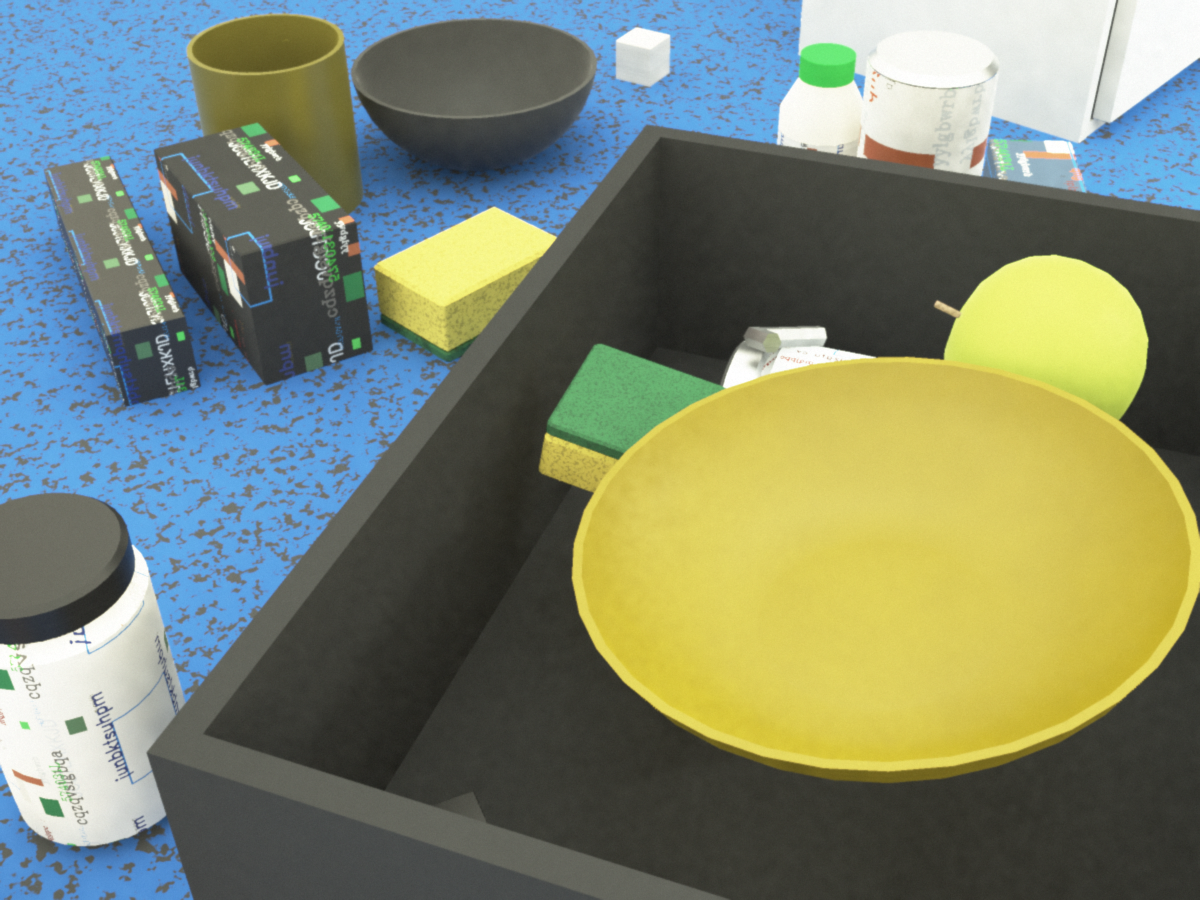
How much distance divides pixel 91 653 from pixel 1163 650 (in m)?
0.315

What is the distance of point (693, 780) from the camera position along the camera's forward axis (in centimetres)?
51.3

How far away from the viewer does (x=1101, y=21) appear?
0.864 m

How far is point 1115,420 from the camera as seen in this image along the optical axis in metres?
0.463

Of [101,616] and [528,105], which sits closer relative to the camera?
[101,616]

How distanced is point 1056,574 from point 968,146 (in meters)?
0.334

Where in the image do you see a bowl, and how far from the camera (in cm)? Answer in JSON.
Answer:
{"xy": [475, 86], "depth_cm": 95.0}

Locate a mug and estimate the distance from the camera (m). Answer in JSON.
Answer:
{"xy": [283, 97], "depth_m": 0.782}

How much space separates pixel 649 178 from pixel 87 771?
0.353m

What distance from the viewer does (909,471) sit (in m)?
0.504

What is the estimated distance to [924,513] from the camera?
0.497 meters

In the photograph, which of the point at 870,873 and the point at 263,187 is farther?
the point at 263,187

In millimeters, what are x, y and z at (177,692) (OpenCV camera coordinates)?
(-146, 84, 493)

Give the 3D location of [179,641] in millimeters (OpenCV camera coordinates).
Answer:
(-170, 77, 574)

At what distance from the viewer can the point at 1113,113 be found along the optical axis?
2.971 ft

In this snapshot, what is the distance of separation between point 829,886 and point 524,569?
0.625ft

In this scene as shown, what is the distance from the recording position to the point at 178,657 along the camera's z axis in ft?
1.860

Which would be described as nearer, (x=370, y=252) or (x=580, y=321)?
(x=580, y=321)

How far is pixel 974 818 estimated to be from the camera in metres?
0.498
